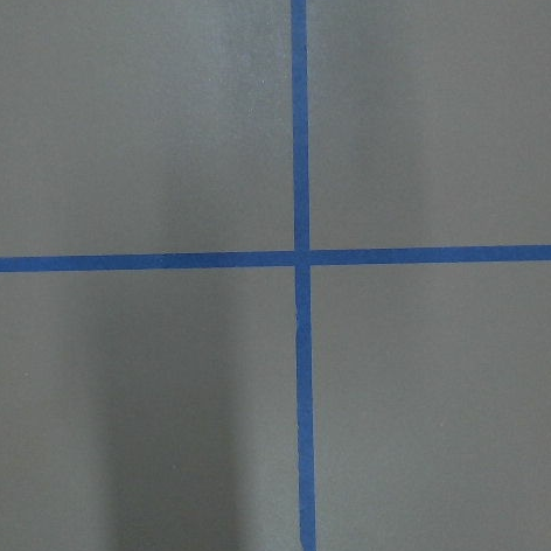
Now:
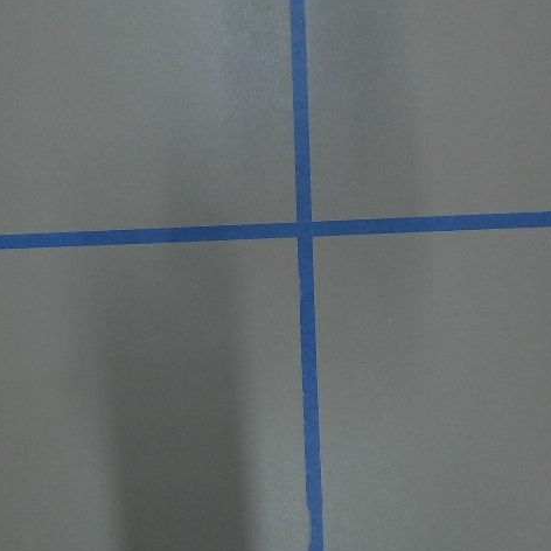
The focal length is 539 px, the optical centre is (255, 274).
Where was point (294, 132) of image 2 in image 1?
[293, 158]
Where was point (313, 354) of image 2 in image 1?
[309, 386]
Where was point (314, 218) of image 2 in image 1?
[312, 247]
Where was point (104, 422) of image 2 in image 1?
[93, 452]
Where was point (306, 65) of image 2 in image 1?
[307, 90]
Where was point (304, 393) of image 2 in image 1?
[299, 427]
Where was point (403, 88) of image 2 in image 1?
[405, 115]
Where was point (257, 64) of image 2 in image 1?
[256, 87]
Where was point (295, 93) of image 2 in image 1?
[295, 118]
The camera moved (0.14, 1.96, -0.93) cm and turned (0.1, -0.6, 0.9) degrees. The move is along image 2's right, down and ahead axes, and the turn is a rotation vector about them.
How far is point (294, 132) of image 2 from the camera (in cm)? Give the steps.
In image 1: (293, 158)
Lens distortion: small
With the camera's turn undone = (293, 158) rotated by (-0.1, 0.6, -0.9) degrees = (297, 158)
Parallax in y = 158 - 132 = 26 px
Pixels from centre = 158 - 274 = -116 px
Depth = (focal length * move down - pixels from centre * move ahead) / parallax = (539 * 1.96 - (-116) * (-0.93)) / 26 = (1056.44 - 107.88) / 26 = 948.56 / 26 = 36.5 cm
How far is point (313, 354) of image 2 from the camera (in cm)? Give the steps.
In image 1: (309, 386)
Lens distortion: small
With the camera's turn undone = (309, 386) rotated by (-0.1, 0.6, -0.9) degrees = (316, 386)
Parallax in y = 386 - 354 = 32 px
Pixels from centre = 386 - 274 = 112 px
Depth = (focal length * move down - pixels from centre * move ahead) / parallax = (539 * 1.96 - 112 * (-0.93)) / 32 = (1056.44 - (-104.16)) / 32 = 1160.6 / 32 = 36.3 cm
